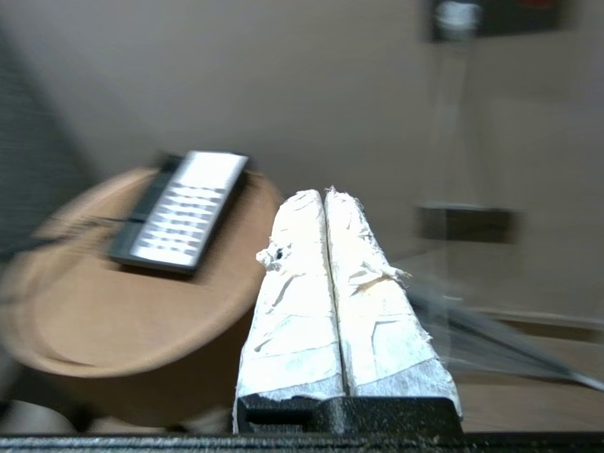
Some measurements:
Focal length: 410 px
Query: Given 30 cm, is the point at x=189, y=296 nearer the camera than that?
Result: no
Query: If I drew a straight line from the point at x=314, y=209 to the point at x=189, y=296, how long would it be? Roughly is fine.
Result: A string stretched from the point at x=314, y=209 to the point at x=189, y=296 would measure 43 cm.
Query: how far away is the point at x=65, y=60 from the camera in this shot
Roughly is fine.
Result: The range from the camera to the point at x=65, y=60 is 72 cm.
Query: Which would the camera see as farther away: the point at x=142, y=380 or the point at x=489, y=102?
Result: Between the point at x=142, y=380 and the point at x=489, y=102, the more distant from the lens is the point at x=489, y=102.
